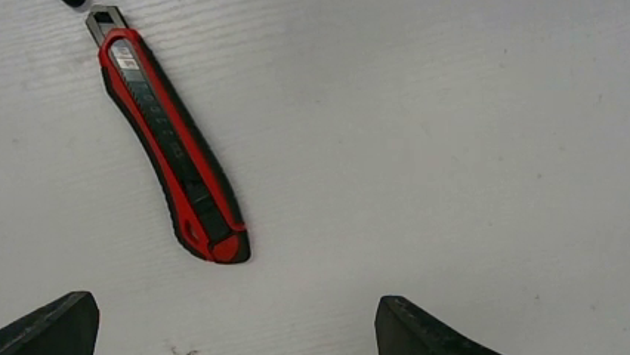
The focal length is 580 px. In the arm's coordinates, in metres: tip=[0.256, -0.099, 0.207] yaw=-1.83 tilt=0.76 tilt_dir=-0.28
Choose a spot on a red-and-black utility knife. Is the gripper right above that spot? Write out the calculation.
Red-and-black utility knife: pixel (172, 150)
Going straight down, the gripper lands at: (241, 232)
Gap right in the image: about -0.038 m
Gap up in the image: about 0.046 m
Image right, in the arm's axes = (cos(yaw), sin(yaw)) = (cos(-1.83), sin(-1.83)) = (-0.256, -0.967)
Image up, in the arm's axes = (-sin(yaw), cos(yaw)) = (0.967, -0.256)
Move = gap right * image right + gap up * image up = -0.038 * (-0.256, -0.967) + 0.046 * (0.967, -0.256) = (0.054, 0.025) m
Goal = tip + move = (0.256, -0.099) + (0.054, 0.025) = (0.310, -0.074) m
Length of the move = sqrt(0.054^2 + 0.025^2) = 0.060 m
Lined up (within 0.02 m)? 0.060 >= 0.02, so no
